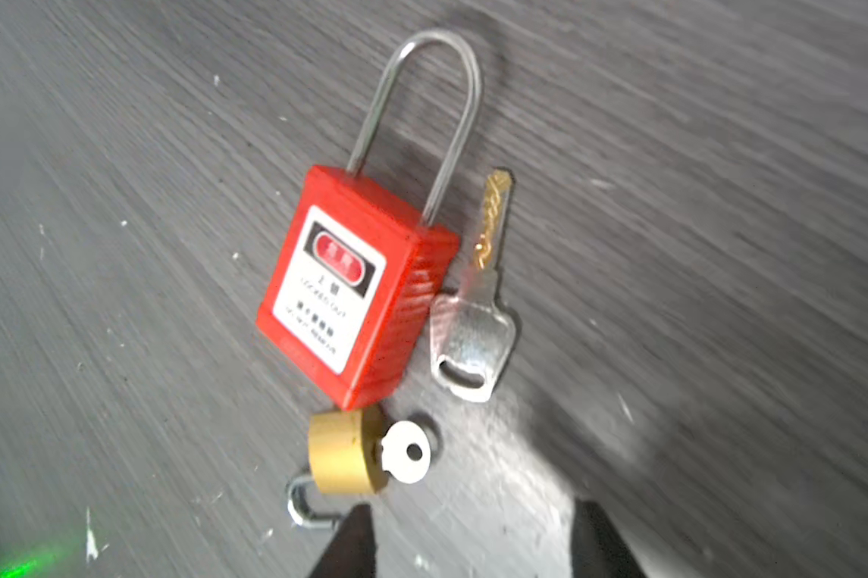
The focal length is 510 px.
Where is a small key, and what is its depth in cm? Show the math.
Pixel: (412, 451)
Edges: (405, 420), (405, 483)
Span in the image = 483 - 420 = 63 px
True span ≈ 1.6 cm
Depth = focal length * true span / span in the image = 510 * 1.6 / 63 = 13.0 cm
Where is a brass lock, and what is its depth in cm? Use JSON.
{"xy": [343, 451], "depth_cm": 13.6}
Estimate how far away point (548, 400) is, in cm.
12.0
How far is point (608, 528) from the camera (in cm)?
9.4
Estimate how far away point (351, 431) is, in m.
0.135
